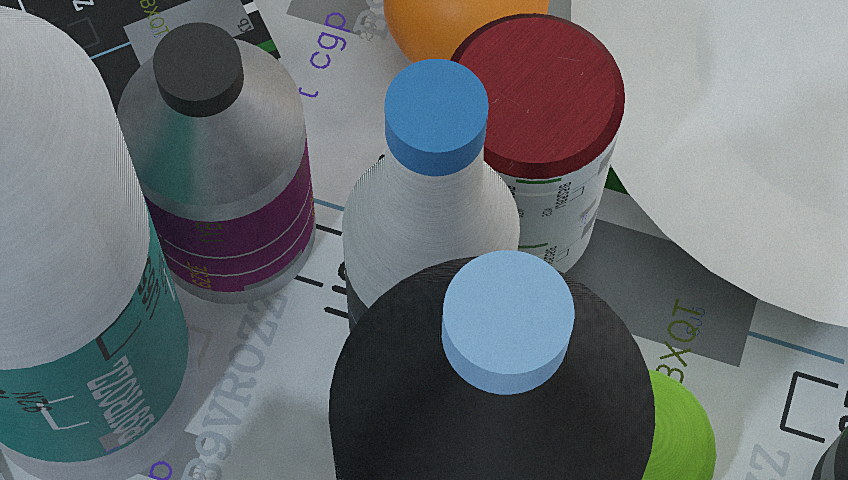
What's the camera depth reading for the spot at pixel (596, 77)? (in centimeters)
About 64.2 cm
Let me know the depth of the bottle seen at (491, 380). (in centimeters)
About 40.9 cm
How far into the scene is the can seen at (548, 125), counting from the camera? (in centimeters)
About 63.5 cm
